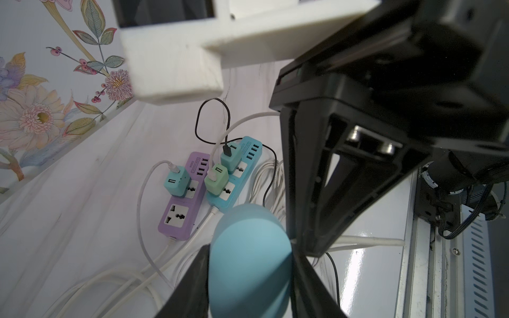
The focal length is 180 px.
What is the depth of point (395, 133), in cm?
7.5
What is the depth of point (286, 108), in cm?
10.3
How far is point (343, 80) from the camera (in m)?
0.068
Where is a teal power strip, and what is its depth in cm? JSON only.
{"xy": [223, 201], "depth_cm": 32.7}
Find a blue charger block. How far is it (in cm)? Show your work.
Location: (250, 261)
Endpoints: (209, 261), (291, 261)
Apparent span = 291 - 209 = 82 px
Actual span ≈ 3.6 cm
Depth = focal length × actual span / apparent span = 180 × 3.6 / 82 = 7.9 cm
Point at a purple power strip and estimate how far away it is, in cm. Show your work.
Location: (181, 212)
Endpoints: (172, 236), (202, 153)
Apparent span = √((202 - 172)² + (236 - 153)²) = 88 px
Actual span ≈ 15.7 cm
Depth = focal length × actual span / apparent span = 180 × 15.7 / 88 = 32.1 cm
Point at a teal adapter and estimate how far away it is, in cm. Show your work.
Location: (230, 161)
Endpoints: (225, 166), (238, 144)
Apparent span = √((238 - 225)² + (166 - 144)²) = 26 px
Actual span ≈ 4.7 cm
Depth = focal length × actual span / apparent span = 180 × 4.7 / 26 = 32.5 cm
